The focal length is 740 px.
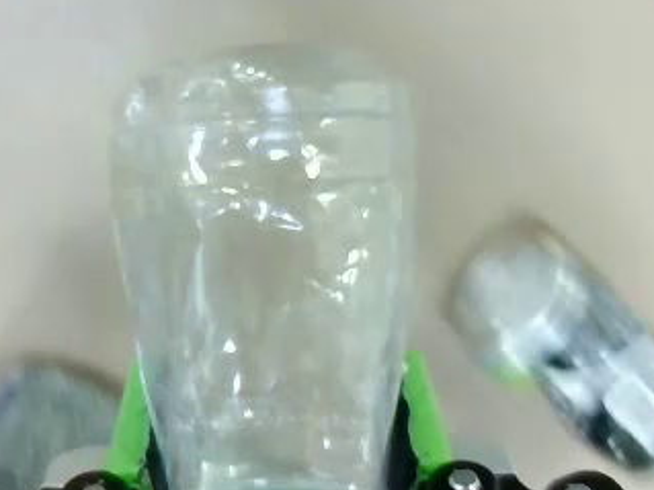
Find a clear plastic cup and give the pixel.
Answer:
[263, 271]

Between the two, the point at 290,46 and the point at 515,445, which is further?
the point at 515,445

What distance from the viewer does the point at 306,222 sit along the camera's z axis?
0.137 meters

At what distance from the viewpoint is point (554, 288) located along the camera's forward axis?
245 mm

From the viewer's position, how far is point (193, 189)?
0.136 m

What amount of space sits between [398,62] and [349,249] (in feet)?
0.387

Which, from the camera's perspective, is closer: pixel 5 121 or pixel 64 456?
pixel 5 121

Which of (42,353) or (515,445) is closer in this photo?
(42,353)

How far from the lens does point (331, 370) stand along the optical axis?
0.449 ft

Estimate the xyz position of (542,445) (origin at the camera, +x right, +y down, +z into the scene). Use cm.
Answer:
(9.3, 8.5, 30.5)

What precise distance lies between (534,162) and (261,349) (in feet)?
0.517

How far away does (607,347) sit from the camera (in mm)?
241

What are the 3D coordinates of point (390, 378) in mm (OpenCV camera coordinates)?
(12, 25, 138)

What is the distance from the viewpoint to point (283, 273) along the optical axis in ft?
0.450

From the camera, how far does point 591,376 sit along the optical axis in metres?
0.244

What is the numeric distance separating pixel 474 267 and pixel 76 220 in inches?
5.50

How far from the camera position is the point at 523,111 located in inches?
9.94

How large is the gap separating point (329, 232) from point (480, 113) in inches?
5.13
